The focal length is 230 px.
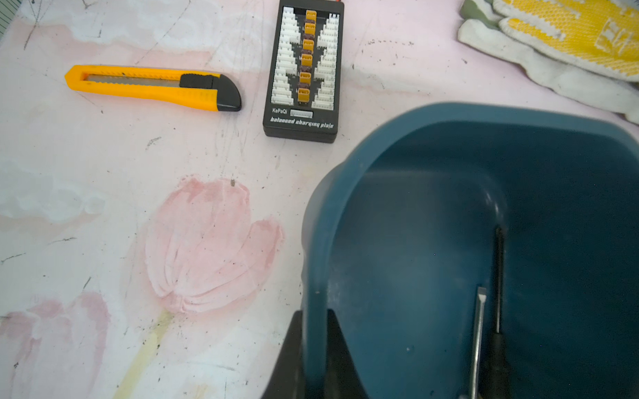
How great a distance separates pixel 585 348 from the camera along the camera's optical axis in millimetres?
135

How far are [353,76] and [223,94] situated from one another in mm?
130

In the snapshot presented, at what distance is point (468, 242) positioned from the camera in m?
0.16

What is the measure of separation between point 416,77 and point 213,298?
275 millimetres

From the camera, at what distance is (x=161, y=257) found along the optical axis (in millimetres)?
190

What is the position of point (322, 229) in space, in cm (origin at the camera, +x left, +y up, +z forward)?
(-0.1, -0.8, 6.9)

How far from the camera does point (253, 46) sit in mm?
239

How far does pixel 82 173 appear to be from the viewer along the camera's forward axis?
200mm

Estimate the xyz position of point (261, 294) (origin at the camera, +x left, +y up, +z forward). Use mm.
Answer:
(47, -72, 189)

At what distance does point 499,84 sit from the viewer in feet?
0.81

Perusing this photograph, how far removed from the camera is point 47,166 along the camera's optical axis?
199 millimetres

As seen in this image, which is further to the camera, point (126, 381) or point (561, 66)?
point (561, 66)

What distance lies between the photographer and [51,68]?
0.720ft

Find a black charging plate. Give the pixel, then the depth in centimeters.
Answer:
(303, 67), 21.7 centimeters

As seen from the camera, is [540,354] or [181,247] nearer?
[540,354]

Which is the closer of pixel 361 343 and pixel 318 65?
pixel 361 343

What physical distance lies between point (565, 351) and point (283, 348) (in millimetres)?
174

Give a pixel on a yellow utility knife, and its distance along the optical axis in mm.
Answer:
(151, 86), 208 mm

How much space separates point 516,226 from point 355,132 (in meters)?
0.14
